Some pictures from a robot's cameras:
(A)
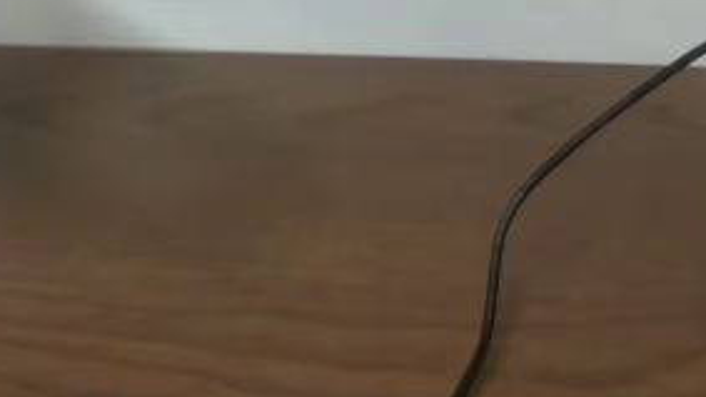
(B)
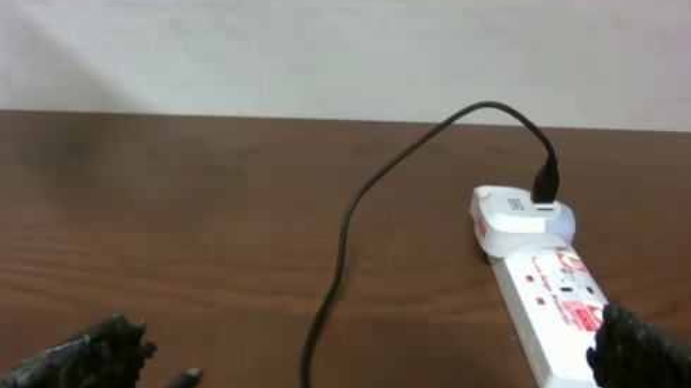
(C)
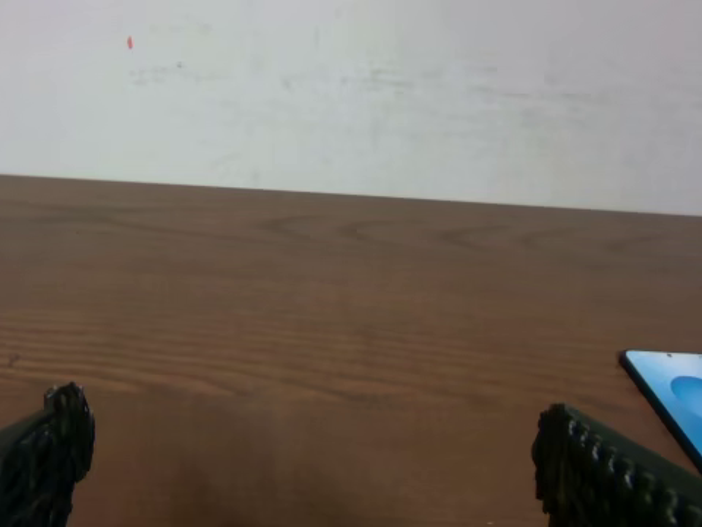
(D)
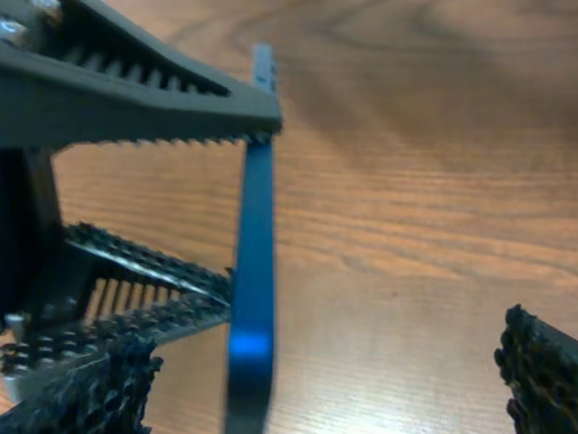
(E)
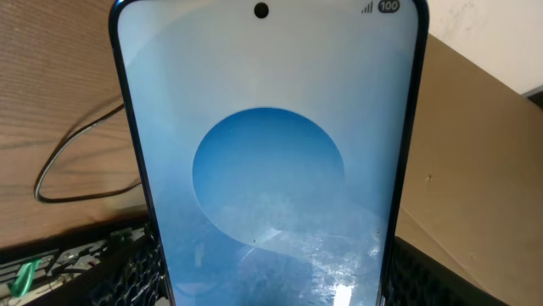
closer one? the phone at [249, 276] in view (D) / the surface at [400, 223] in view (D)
The phone at [249, 276] in view (D)

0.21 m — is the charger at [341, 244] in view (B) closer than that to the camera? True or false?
False

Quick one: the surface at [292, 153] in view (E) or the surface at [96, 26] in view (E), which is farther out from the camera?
The surface at [96, 26] in view (E)

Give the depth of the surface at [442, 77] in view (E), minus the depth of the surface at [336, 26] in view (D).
0.331 m

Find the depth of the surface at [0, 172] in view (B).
0.498 m

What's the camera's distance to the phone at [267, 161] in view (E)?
0.080 m

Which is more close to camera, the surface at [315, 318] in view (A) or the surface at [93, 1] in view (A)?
The surface at [315, 318] in view (A)

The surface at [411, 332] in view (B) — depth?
0.313 m

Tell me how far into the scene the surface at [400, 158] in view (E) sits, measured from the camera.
0.077 m

